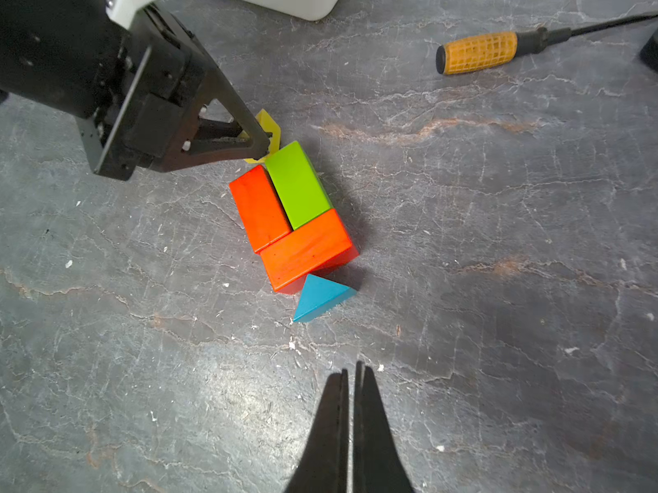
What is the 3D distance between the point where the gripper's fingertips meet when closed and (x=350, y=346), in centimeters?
9.9

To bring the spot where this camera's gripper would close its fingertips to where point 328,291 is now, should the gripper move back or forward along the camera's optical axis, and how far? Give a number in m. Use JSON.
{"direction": "forward", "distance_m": 0.080}

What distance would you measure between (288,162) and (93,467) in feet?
0.853

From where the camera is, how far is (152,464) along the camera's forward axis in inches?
8.28

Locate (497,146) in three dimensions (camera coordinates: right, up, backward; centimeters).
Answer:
(12.6, 7.0, -19.9)

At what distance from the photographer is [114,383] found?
9.22 inches

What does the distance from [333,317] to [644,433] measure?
18.3cm

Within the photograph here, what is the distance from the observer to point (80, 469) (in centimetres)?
22.4

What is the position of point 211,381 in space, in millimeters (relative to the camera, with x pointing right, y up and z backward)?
(-87, -94, -213)

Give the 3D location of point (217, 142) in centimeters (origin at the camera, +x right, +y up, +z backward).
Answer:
(-7.5, 6.6, -18.9)

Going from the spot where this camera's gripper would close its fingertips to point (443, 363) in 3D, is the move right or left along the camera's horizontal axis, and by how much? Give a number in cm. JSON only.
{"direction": "right", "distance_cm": 6.9}

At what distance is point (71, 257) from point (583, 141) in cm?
44.5

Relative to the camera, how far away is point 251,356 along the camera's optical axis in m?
0.210

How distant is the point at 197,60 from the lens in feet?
0.460

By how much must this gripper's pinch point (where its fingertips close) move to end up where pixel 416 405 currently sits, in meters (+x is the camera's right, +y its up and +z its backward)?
(0.050, -0.045, -0.078)

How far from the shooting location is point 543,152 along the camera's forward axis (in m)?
0.190

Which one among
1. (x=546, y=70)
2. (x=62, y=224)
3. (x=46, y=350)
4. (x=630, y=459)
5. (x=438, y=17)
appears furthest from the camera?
(x=62, y=224)

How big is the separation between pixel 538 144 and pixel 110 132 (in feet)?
0.880

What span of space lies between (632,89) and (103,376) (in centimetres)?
45.4

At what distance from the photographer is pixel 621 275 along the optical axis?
16.2 cm

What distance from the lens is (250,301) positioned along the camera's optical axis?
0.723ft

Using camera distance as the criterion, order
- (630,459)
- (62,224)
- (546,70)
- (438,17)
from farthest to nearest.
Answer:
(62,224)
(438,17)
(546,70)
(630,459)

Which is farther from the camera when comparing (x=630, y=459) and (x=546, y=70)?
(x=546, y=70)

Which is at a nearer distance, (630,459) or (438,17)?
(630,459)

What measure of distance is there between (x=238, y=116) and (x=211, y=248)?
0.108 metres

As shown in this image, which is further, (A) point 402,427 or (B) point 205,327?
(B) point 205,327

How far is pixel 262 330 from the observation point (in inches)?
8.37
